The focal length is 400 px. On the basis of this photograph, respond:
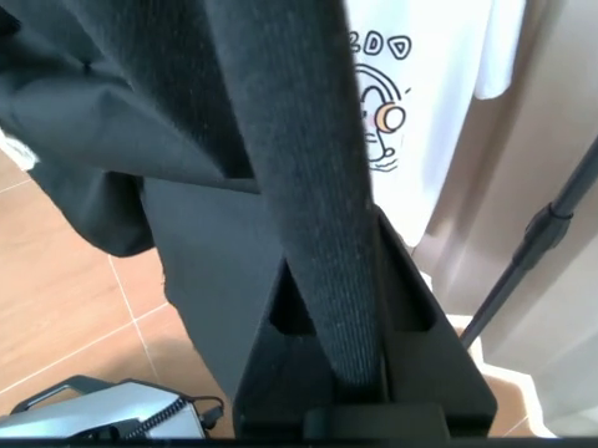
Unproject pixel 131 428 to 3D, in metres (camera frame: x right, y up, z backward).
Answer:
(-0.342, -0.419, -0.818)

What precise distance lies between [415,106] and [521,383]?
89.5 cm

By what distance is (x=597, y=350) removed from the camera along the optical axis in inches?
31.63

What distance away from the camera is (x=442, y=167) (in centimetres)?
74.9

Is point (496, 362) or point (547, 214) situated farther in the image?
point (496, 362)

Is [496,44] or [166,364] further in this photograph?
[166,364]

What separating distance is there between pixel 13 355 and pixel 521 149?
1.41 meters

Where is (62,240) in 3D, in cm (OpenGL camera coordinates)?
(-83.5, -5.9, -142.4)

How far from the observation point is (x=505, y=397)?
1081mm

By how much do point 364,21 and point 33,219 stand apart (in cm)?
144.3

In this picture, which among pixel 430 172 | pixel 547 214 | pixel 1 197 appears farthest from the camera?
pixel 1 197

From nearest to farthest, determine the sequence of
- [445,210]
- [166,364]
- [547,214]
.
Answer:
[547,214] → [445,210] → [166,364]

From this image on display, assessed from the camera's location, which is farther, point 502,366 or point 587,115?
point 502,366

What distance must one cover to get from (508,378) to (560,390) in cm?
17.2

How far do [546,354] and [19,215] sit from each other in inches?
69.29

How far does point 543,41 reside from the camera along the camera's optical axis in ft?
1.75

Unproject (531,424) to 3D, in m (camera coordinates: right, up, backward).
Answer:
(0.620, -0.537, -1.043)

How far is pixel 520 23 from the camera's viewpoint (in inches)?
21.53

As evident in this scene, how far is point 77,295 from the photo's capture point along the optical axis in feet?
4.25

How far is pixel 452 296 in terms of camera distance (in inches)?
42.80

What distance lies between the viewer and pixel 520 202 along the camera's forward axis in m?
0.76

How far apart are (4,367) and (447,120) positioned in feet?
4.39

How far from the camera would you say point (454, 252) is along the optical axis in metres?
0.96
